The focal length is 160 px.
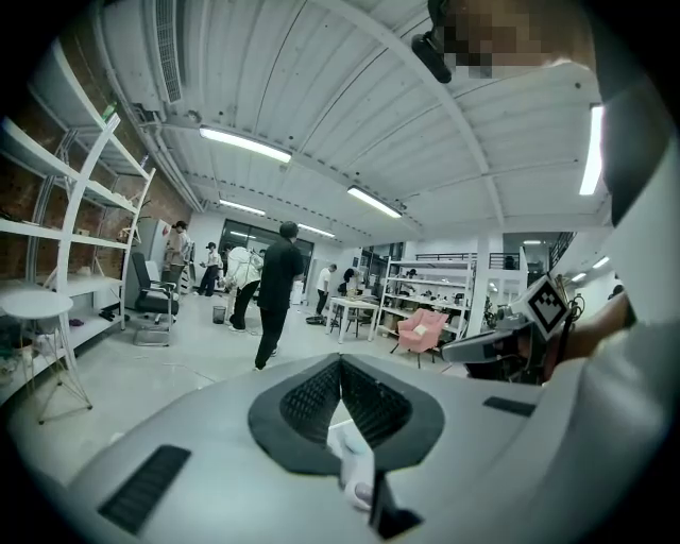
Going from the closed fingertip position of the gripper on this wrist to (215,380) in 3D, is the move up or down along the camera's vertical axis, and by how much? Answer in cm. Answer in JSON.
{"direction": "down", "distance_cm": 88.7}

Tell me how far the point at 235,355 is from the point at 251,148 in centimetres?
253.0

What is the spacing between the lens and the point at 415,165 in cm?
188.2

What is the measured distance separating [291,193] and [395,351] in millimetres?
3976

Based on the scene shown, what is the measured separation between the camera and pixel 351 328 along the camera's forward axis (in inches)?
152.16

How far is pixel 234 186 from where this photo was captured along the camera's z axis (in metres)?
3.19

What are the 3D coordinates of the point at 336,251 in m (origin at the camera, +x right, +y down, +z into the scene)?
(-0.052, -0.900, 5.857)

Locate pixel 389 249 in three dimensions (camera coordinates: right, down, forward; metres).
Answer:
(2.097, -1.076, 6.278)

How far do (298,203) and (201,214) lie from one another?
3.34 metres

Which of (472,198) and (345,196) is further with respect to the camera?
(345,196)

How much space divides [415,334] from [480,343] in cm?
275.1

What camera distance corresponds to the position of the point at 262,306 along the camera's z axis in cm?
143.6

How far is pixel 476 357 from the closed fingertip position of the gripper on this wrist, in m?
0.18

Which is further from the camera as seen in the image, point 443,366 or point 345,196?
point 345,196

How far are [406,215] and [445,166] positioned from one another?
172.4 cm

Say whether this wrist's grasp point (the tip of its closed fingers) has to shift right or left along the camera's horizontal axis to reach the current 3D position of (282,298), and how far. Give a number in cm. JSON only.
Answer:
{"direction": "left", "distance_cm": 53.1}

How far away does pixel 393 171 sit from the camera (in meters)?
2.14

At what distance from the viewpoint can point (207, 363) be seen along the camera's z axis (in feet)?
4.09

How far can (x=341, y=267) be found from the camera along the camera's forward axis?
19.395 ft

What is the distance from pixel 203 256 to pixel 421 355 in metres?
6.30

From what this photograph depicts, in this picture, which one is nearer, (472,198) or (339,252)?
(472,198)

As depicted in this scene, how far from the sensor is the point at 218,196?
368.6 cm

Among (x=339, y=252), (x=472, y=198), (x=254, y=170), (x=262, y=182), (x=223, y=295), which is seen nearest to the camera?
(x=472, y=198)

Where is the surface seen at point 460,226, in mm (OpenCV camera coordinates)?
(2898, -1154, 3153)

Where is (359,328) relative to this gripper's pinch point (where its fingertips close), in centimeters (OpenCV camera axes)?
(56.0, 132.7, 390.0)

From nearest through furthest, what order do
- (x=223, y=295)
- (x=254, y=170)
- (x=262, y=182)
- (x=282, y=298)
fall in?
1. (x=282, y=298)
2. (x=254, y=170)
3. (x=262, y=182)
4. (x=223, y=295)

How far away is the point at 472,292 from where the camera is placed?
263.5 cm
